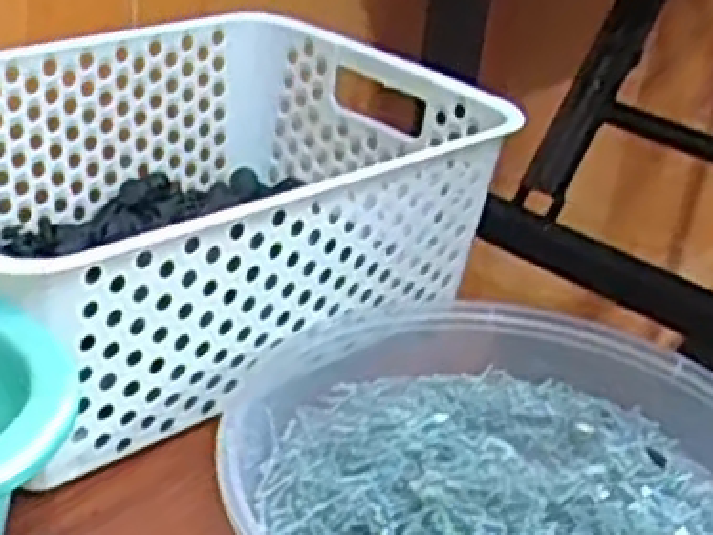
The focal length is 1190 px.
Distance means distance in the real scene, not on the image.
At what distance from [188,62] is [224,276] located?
0.778ft

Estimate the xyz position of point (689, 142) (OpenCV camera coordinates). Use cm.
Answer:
(20.5, -7.7, 74.3)

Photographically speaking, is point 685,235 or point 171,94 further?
point 685,235

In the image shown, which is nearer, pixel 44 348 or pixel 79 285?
pixel 44 348

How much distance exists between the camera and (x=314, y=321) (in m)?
0.536

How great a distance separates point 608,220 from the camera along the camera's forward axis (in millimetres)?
1519

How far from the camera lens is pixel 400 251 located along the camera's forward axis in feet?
1.852

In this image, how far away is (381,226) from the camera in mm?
541

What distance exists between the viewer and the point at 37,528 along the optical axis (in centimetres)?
45.4

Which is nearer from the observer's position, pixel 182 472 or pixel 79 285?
pixel 79 285

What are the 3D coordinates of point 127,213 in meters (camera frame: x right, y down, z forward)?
(-0.121, -0.029, 0.626)

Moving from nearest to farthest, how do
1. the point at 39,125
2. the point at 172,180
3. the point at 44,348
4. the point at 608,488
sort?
the point at 44,348 → the point at 608,488 → the point at 39,125 → the point at 172,180

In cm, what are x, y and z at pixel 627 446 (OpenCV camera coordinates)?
(11.7, 7.7, 51.6)

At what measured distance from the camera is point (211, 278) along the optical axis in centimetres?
47.0

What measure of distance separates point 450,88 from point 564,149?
0.609 ft

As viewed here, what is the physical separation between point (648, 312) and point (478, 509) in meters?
0.323

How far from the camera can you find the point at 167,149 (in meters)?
0.683

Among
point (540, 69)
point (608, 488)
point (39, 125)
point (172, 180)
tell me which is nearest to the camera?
point (608, 488)

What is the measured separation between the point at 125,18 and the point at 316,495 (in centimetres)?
33.4

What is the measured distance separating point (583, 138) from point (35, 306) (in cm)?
45.9

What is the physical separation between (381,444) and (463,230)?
0.472 ft

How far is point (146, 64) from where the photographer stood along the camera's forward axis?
0.652m

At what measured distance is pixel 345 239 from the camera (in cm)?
52.5
